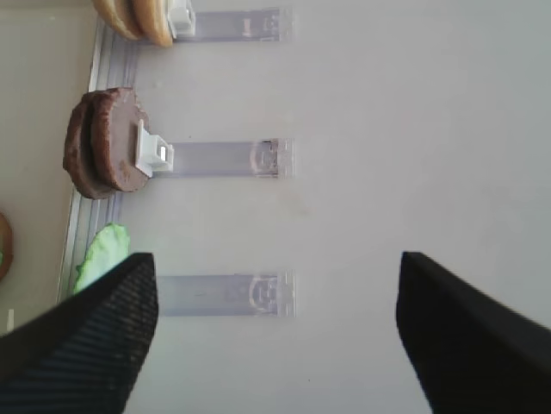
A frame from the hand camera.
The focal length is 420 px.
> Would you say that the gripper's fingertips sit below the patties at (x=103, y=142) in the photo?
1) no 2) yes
2) yes
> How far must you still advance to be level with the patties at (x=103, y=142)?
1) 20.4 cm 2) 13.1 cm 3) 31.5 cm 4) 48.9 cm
1) 20.4 cm
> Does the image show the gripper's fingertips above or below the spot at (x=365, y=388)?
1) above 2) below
1) above
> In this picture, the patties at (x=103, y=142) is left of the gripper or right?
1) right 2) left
2) left
